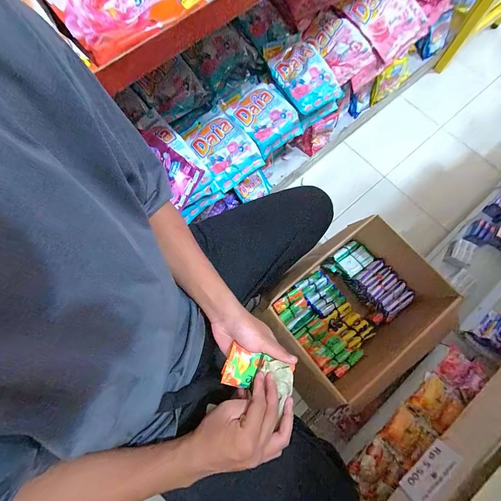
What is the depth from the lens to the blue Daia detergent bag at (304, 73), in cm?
70.4
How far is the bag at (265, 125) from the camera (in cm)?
72.9
